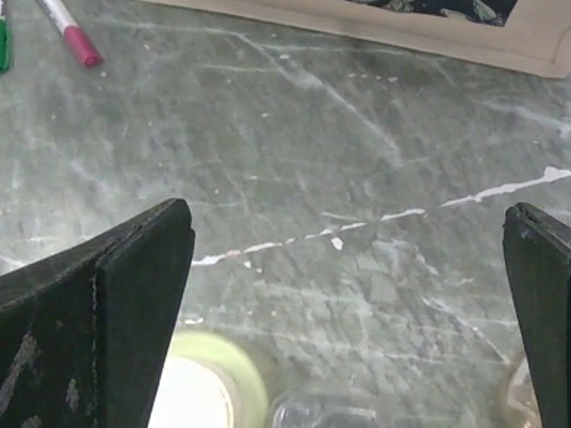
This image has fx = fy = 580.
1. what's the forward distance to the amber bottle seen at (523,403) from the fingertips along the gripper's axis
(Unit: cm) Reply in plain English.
2.0 cm ahead.
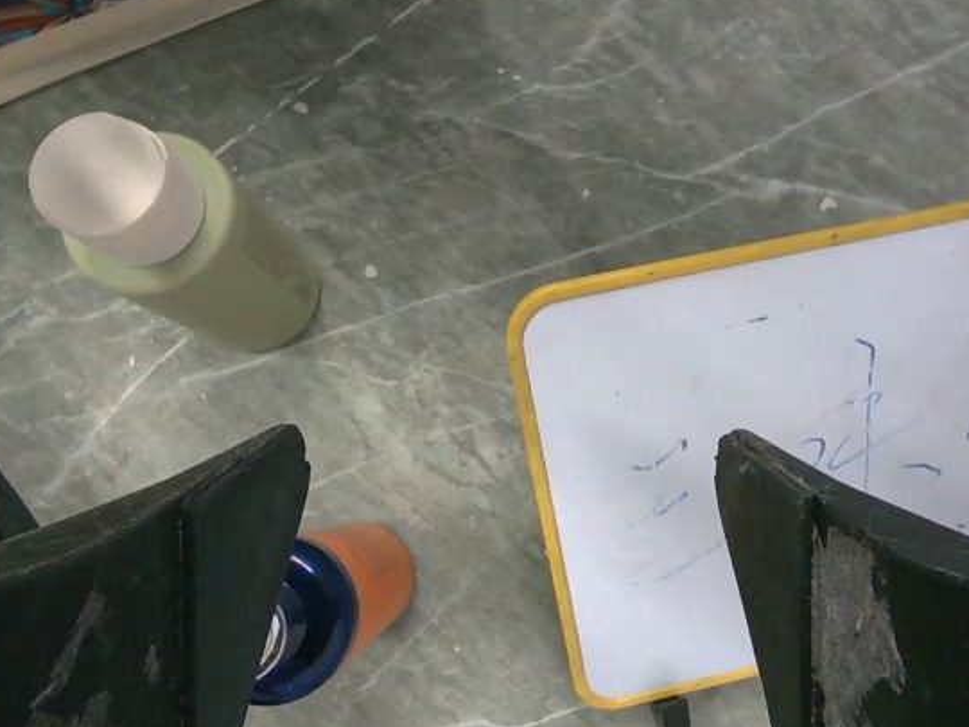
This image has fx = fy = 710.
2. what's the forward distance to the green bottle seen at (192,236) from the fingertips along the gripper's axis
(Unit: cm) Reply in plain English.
12.6 cm ahead.
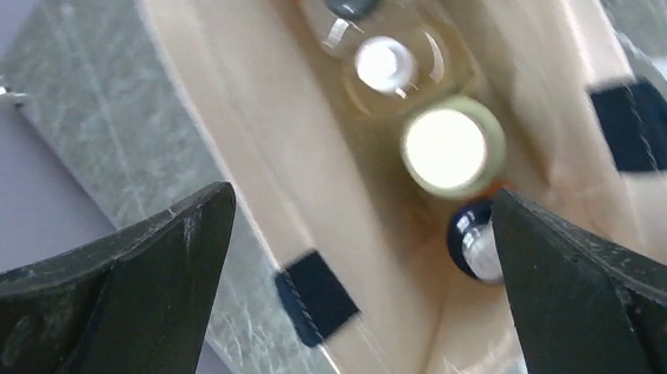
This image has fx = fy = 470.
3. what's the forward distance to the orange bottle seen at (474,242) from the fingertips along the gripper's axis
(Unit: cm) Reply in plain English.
4.0 cm ahead.
